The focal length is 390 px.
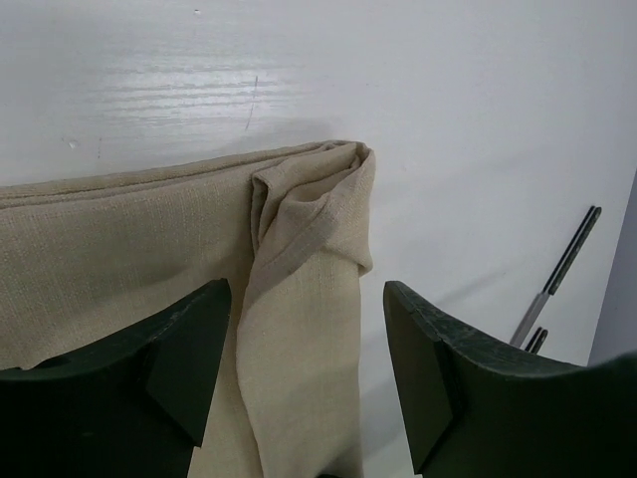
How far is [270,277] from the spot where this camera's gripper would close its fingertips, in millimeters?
24

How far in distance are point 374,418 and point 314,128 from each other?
0.216 meters

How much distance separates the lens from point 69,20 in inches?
5.00

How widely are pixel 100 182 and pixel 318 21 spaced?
120 millimetres

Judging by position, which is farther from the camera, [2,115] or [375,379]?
[375,379]

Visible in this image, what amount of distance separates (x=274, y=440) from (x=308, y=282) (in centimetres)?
9.6

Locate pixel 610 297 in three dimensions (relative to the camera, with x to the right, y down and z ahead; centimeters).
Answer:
(42.6, 7.7, 56.7)

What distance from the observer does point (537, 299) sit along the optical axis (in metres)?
0.410

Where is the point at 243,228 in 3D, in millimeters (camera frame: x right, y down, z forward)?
(-35, -7, 177)

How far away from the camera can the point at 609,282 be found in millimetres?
563

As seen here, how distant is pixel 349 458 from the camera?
0.889 ft

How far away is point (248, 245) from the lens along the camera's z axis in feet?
0.598

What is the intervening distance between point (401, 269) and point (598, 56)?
0.284 m

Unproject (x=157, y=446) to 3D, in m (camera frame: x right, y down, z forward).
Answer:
(-0.034, 0.043, 0.081)

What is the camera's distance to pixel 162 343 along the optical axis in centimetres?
8.6

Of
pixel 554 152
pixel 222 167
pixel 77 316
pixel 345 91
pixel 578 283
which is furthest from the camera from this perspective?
pixel 578 283

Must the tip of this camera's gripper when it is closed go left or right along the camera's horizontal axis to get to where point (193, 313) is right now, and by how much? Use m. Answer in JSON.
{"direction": "left", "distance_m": 0.030}

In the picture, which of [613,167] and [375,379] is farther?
[613,167]

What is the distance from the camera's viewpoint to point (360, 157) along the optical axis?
188mm

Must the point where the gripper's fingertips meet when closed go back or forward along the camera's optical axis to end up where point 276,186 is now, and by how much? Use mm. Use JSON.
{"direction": "forward", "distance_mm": 20}

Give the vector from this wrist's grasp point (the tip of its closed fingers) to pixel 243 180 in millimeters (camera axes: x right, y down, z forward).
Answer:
(-28, -44, 19)

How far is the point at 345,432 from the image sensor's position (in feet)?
0.847

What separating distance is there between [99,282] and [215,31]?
0.356 feet

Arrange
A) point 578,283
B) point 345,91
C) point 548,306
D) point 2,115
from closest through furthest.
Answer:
point 2,115 → point 345,91 → point 548,306 → point 578,283

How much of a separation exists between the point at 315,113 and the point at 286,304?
0.095 meters

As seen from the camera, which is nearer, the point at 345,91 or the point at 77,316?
the point at 77,316

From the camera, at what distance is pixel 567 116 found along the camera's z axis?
0.345 meters
